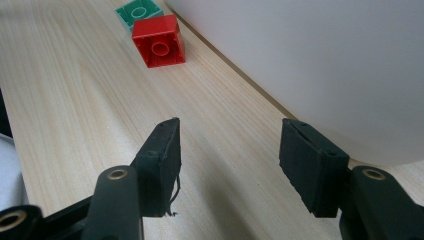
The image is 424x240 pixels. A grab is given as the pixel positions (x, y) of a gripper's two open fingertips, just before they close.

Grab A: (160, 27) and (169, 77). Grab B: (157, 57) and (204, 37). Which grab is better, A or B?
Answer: A

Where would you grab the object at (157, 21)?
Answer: [[130, 63], [199, 45]]

